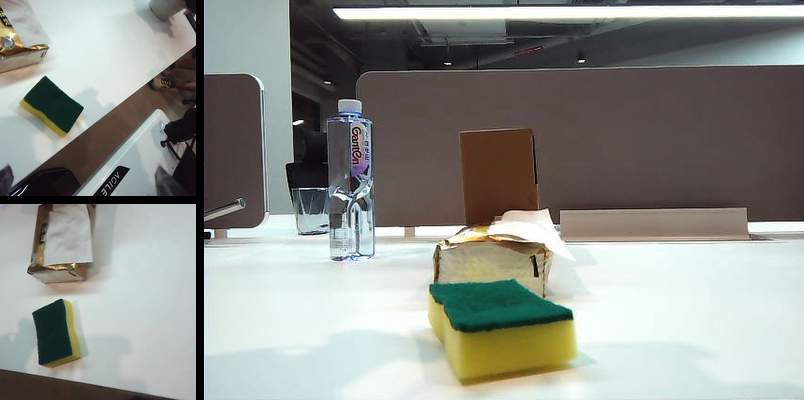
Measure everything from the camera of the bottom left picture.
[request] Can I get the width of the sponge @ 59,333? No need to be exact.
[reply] 7 cm.
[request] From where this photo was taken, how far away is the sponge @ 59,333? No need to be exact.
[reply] 43 cm.
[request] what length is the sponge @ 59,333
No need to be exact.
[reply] 11 cm.
